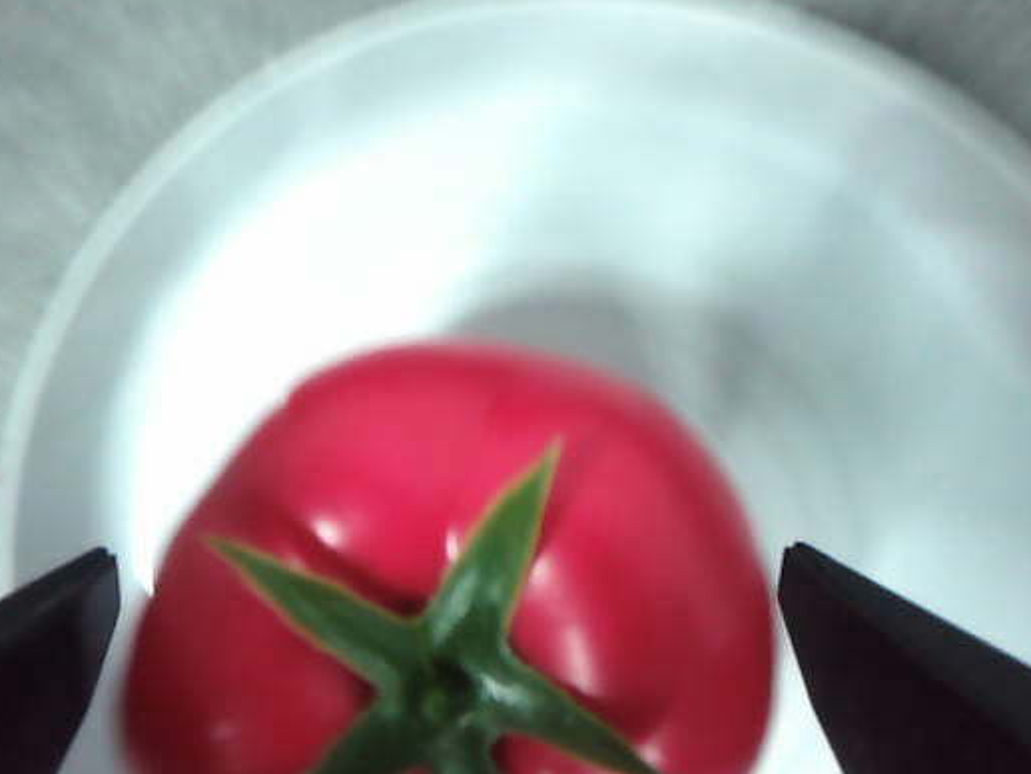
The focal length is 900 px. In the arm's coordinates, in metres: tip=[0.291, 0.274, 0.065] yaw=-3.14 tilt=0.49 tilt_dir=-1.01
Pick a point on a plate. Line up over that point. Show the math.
Plate: pixel (395, 202)
Where the gripper would land: (455, 574)
Gap right in the picture: about -0.019 m
Gap up in the picture: about 0.058 m
Picture right, in the arm's axes = (cos(yaw), sin(yaw)) = (cos(-3.14), sin(-3.14)) = (-1.000, -0.002)
Picture up, in the arm's axes = (-sin(yaw), cos(yaw)) = (0.002, -1.000)
Move = gap right * picture right + gap up * picture up = -0.019 * (-1.000, -0.002) + 0.058 * (0.002, -1.000) = (0.019, -0.058) m
New position = tip + move = (0.291, 0.274) + (0.019, -0.058) = (0.310, 0.216) m
Distance to move = sqrt(0.019^2 + (-0.058)^2) = 0.061 m
Already lined up (within 0.02 m)? 0.061 >= 0.02, so no
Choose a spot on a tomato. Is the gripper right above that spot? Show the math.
Tomato: pixel (447, 555)
Where the gripper would land: (455, 574)
Gap right in the picture: about 0.005 m
Gap up in the picture: about 0.006 m
Picture right, in the arm's axes = (cos(yaw), sin(yaw)) = (cos(-3.14), sin(-3.14)) = (-1.000, -0.002)
Picture up, in the arm's axes = (-sin(yaw), cos(yaw)) = (0.002, -1.000)
Move = gap right * picture right + gap up * picture up = 0.005 * (-1.000, -0.002) + 0.006 * (0.002, -1.000) = (-0.005, -0.006) m
New position = tip + move = (0.291, 0.274) + (-0.005, -0.006) = (0.286, 0.268) m
Distance to move = sqrt((-0.005)^2 + (-0.006)^2) = 0.008 m
Lined up (within 0.02 m)? 0.008 < 0.02, so yes
